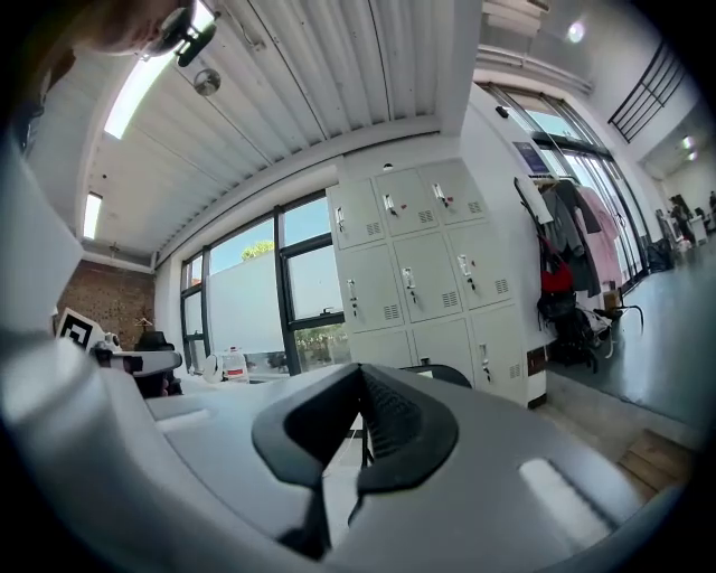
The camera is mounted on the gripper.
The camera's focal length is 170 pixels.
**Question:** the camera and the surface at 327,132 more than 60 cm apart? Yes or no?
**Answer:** Yes.

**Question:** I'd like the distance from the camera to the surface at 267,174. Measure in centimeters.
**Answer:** 162.0 cm.

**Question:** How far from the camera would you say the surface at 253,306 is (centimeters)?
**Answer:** 185.5 cm.

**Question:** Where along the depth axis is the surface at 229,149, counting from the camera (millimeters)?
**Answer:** 1225 mm.

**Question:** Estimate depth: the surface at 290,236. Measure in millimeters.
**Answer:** 1917 mm.

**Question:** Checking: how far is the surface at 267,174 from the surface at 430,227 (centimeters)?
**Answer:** 192.4 cm.

